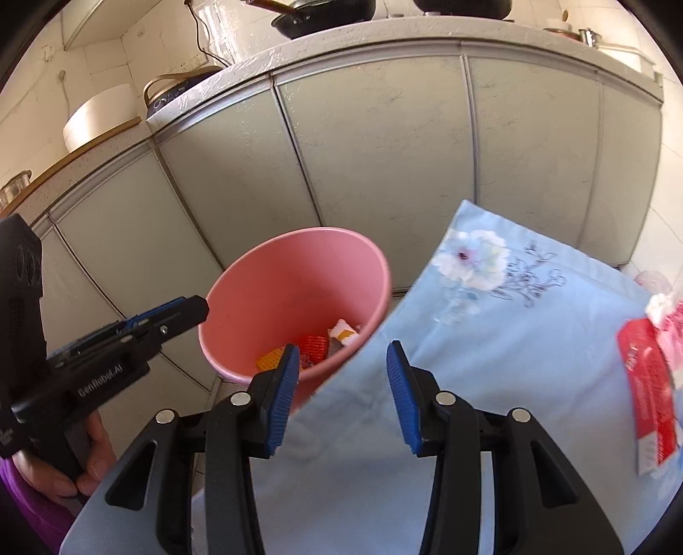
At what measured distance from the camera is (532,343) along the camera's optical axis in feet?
0.56

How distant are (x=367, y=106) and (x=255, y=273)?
1.306 feet

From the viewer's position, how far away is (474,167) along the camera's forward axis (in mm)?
507

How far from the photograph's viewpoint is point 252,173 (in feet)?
1.91

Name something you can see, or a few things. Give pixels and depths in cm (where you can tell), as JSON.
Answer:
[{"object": "blue floral tablecloth", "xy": [491, 350], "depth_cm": 18.0}, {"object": "red tissue pack", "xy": [649, 384]}, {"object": "red wrapper", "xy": [313, 345], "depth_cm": 41.2}]

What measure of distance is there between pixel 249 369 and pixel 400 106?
21.35 inches

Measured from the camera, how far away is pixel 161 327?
0.12 meters

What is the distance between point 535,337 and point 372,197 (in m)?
0.50

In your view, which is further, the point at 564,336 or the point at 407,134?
the point at 407,134

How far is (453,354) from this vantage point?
18.7 centimetres

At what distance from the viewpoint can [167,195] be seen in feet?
1.92

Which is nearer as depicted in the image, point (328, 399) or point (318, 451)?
point (318, 451)

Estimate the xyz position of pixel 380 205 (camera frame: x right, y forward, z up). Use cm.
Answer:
(9.3, 61.5, 18.4)

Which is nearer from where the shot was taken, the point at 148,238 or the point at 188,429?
the point at 188,429

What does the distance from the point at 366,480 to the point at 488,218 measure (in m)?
0.29

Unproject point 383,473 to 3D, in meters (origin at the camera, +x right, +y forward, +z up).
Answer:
(0.027, 0.138, -0.126)

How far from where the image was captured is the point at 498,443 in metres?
0.06

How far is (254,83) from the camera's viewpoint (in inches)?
16.55
